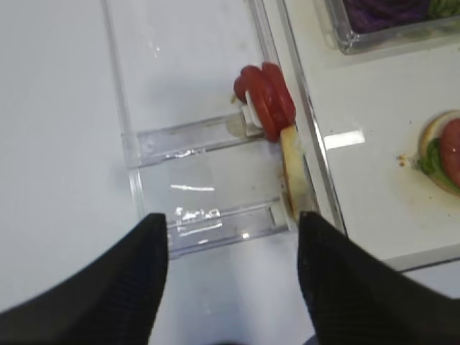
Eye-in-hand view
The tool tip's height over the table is 24.2 cm.
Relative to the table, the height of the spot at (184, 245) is 0.0 cm.
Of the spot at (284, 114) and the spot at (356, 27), the spot at (284, 114) is higher.
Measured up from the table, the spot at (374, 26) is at 3.3 cm.
